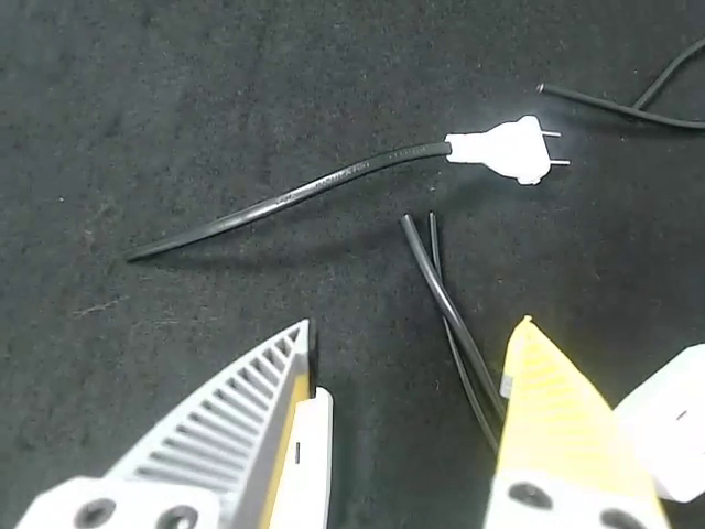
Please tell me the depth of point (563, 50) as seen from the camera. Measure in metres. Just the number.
0.209
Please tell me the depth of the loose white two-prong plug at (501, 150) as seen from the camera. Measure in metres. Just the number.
0.180
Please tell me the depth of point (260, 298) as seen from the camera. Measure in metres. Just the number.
0.181
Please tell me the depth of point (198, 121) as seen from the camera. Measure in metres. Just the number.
0.201
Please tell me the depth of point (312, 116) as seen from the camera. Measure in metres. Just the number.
0.201
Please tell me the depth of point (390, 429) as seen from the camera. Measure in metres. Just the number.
0.168
